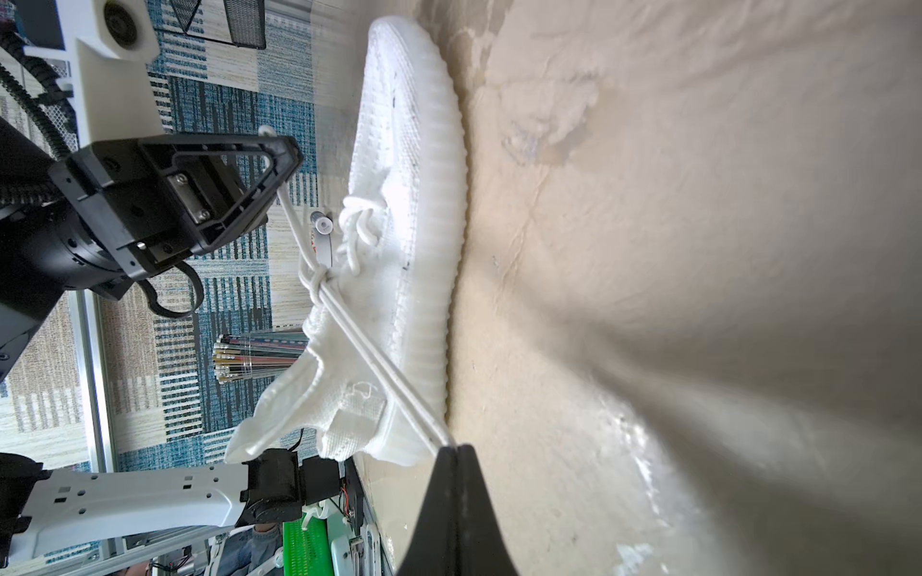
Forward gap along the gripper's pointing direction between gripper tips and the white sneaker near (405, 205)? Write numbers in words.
ninety-eight millimetres

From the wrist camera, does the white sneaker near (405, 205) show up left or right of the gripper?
left

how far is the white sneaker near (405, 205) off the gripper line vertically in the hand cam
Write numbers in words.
forty-eight millimetres up

